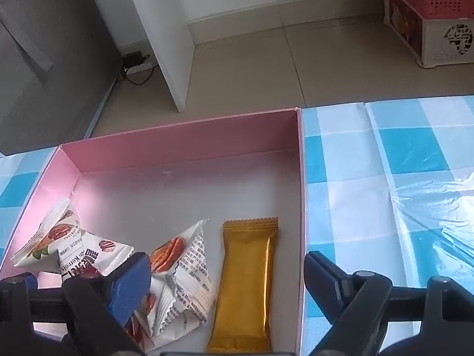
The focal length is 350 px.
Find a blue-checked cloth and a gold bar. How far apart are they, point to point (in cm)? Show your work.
Blue-checked cloth: pixel (440, 158), depth ~ 26.7 cm
Gold bar: pixel (246, 279), depth ~ 22.9 cm
Difference in the image plane ~ 19.6 cm
Depth difference = 26.7 - 22.9 = 3.8 cm
Distance = sqrt(difference in the image plane**2 + depth difference**2) = sqrt(19.6**2 + 3.8**2) = 20.0 cm
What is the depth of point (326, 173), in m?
0.288
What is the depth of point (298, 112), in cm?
27.6
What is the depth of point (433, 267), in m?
0.208
